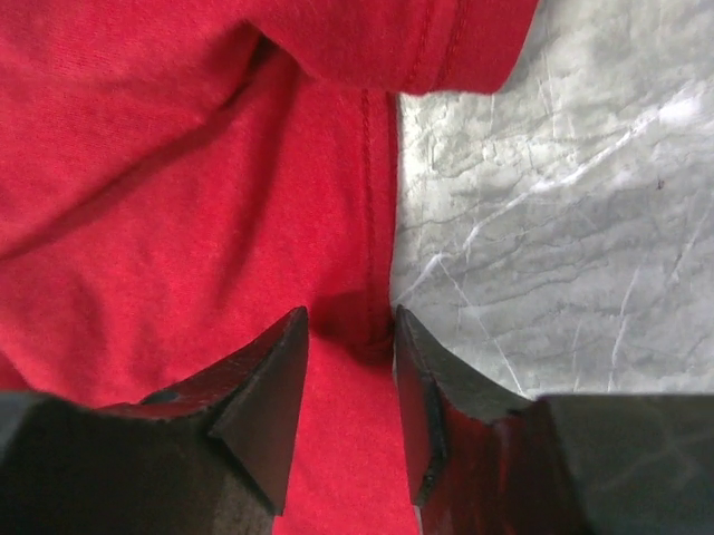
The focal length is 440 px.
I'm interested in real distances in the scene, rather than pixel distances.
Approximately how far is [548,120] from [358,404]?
116 mm

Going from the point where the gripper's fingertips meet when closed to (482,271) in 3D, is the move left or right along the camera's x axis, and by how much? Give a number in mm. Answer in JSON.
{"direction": "right", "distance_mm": 42}

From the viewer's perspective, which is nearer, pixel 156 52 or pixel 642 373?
pixel 156 52

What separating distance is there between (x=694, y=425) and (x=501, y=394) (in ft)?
0.157

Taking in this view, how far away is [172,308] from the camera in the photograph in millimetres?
165

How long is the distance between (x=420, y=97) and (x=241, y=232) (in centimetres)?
7.2

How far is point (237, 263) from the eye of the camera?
15.4 centimetres

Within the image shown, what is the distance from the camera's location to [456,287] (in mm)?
141

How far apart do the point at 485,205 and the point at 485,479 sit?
0.093 meters

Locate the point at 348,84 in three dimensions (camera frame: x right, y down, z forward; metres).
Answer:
(-0.005, -0.049, 0.119)

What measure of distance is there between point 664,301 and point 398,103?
0.312ft

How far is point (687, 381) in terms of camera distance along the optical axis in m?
0.131

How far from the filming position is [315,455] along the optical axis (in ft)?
0.594

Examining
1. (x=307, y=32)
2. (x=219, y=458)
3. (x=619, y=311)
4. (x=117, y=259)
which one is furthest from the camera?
(x=117, y=259)

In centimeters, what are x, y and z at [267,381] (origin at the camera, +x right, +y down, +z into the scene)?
(-2.1, 2.4, 9.2)

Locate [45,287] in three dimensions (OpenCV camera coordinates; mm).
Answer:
(-131, 9, 177)

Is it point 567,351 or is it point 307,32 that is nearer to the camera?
point 307,32

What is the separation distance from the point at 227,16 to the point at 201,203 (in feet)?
0.203

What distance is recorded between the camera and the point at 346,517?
0.628 ft

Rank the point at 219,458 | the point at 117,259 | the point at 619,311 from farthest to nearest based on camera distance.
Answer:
the point at 117,259, the point at 619,311, the point at 219,458

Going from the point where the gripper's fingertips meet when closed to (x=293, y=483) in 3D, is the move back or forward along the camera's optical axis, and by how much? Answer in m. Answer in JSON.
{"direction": "forward", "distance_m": 0.041}

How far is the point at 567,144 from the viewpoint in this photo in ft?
0.385

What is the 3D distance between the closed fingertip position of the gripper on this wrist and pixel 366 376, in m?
0.025

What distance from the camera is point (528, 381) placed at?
14.6 centimetres

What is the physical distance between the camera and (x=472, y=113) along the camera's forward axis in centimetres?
12.2

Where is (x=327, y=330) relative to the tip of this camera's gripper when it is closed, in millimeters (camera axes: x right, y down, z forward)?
(-8, 5, 8)

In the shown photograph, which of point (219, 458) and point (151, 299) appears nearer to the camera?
point (219, 458)
